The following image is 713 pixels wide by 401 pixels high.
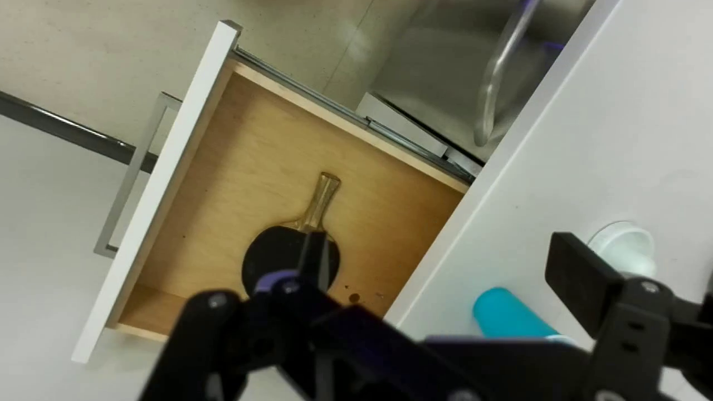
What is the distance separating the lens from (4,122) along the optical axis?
1.04 metres

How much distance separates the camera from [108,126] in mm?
1202

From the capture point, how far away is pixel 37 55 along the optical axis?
1.09 meters

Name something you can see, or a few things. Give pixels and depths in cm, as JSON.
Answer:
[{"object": "drawer", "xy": [273, 162], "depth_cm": 60.0}]

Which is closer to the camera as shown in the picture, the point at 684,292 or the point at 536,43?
the point at 536,43

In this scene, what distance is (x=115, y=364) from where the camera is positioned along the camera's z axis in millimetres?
581

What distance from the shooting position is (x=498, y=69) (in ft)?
1.75

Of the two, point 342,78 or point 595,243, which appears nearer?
point 595,243

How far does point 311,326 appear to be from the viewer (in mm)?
95

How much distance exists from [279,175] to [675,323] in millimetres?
546

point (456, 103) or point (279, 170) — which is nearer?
point (279, 170)

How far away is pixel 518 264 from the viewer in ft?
1.84

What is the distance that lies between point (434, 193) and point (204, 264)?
38.7 cm

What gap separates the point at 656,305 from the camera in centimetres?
10.7

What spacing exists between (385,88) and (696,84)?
67.6 centimetres

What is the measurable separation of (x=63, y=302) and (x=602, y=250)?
2.594 ft

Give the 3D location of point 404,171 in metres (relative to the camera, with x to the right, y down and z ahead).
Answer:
(0.072, -0.049, 0.650)

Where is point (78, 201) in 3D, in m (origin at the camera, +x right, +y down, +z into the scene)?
(-0.614, -0.002, 0.894)
